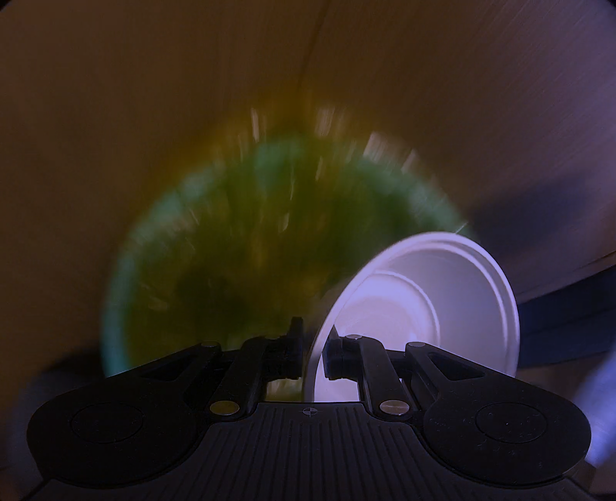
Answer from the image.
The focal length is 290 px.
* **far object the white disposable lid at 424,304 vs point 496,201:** Point 496,201.
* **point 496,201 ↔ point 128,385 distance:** 261mm.
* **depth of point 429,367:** 74mm.
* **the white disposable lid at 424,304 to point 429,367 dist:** 104mm.
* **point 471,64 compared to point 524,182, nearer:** Point 471,64.
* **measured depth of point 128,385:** 60mm.
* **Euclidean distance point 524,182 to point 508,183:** 14mm.
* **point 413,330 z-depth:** 173mm.
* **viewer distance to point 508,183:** 182mm.
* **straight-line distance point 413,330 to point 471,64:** 175mm.
